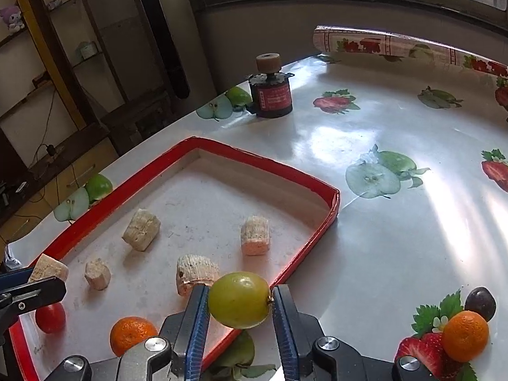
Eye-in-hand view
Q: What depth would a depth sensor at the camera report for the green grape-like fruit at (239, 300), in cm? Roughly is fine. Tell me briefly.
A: The green grape-like fruit at (239, 300) lies at roughly 11 cm from the camera.
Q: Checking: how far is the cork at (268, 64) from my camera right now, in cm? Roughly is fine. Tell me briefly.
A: The camera sees the cork at (268, 64) at a depth of 33 cm.
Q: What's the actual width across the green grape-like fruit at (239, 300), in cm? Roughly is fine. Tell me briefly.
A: The physical width of the green grape-like fruit at (239, 300) comes out to 3 cm.
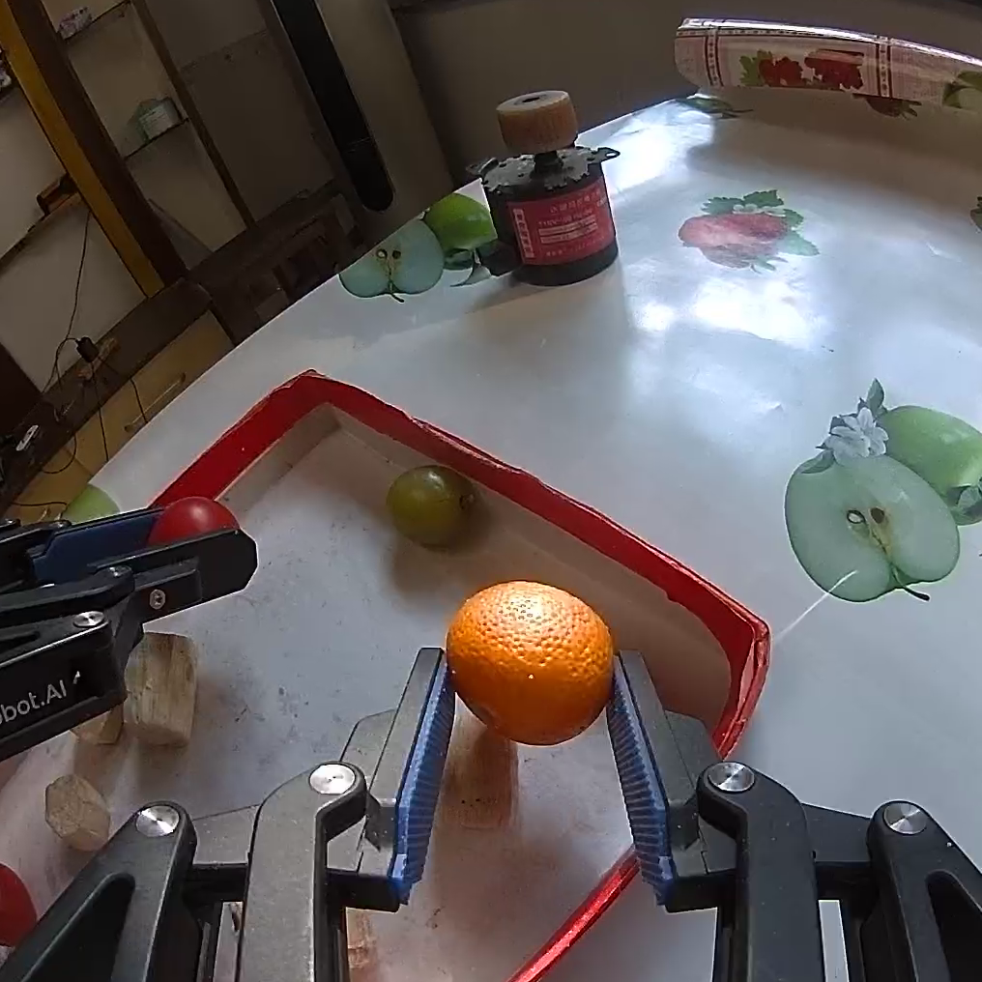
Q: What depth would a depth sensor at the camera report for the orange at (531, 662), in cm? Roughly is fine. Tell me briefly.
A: The orange at (531, 662) lies at roughly 10 cm from the camera.
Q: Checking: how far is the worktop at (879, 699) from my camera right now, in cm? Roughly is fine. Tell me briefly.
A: The camera sees the worktop at (879, 699) at a depth of 13 cm.
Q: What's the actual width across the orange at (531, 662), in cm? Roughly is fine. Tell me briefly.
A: The physical width of the orange at (531, 662) comes out to 3 cm.
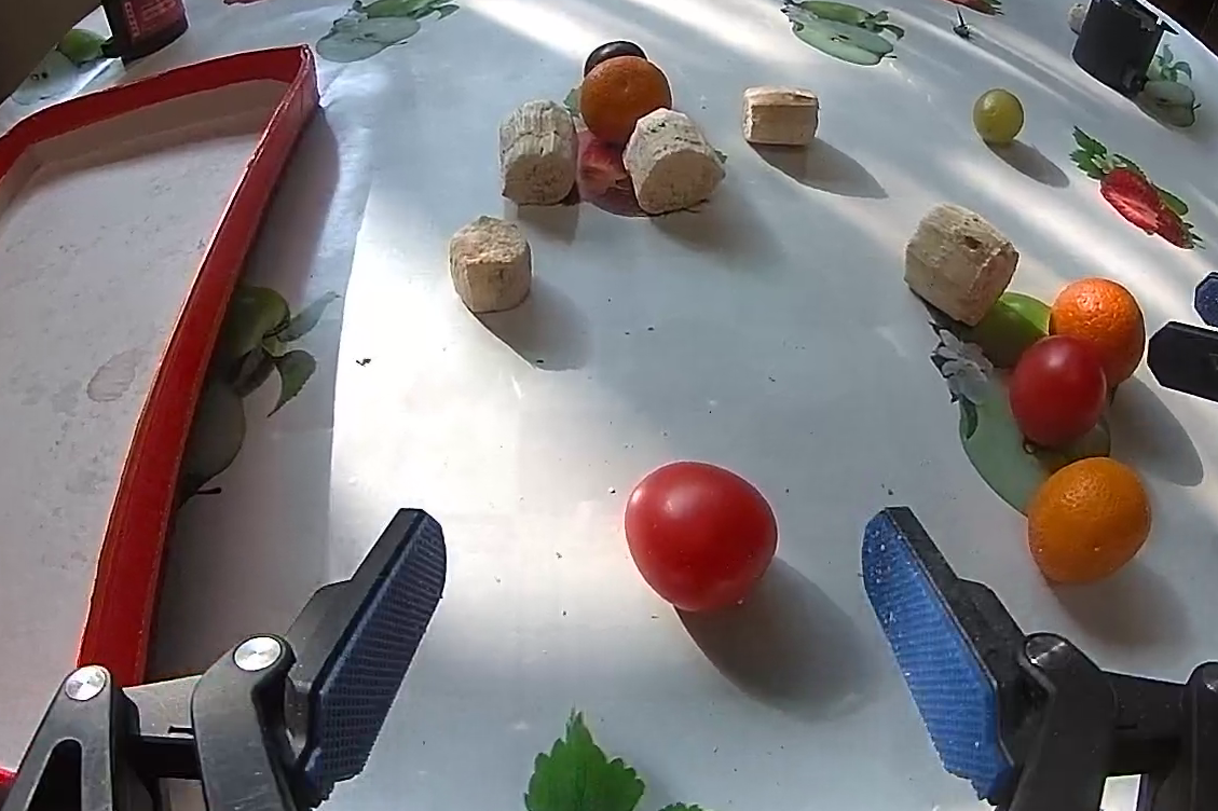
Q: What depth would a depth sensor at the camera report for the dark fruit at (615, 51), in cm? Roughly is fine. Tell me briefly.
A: The dark fruit at (615, 51) lies at roughly 26 cm from the camera.
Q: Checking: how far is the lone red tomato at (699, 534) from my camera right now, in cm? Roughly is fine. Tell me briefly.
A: The camera sees the lone red tomato at (699, 534) at a depth of 13 cm.
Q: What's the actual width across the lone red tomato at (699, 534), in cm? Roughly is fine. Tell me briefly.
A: The physical width of the lone red tomato at (699, 534) comes out to 3 cm.
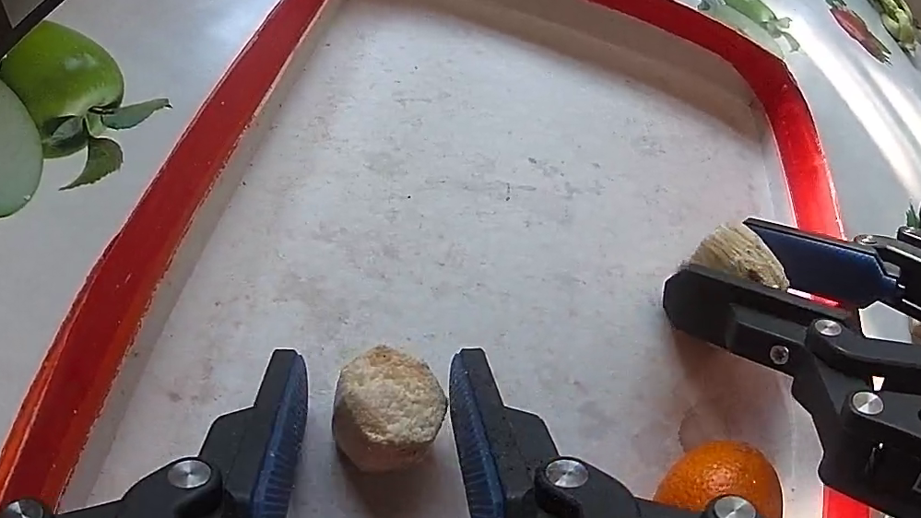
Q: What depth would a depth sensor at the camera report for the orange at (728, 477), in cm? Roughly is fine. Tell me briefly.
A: The orange at (728, 477) lies at roughly 10 cm from the camera.
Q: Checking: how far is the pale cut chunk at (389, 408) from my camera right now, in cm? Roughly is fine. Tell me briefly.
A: The camera sees the pale cut chunk at (389, 408) at a depth of 11 cm.
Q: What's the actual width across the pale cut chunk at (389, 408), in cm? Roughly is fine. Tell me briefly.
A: The physical width of the pale cut chunk at (389, 408) comes out to 2 cm.
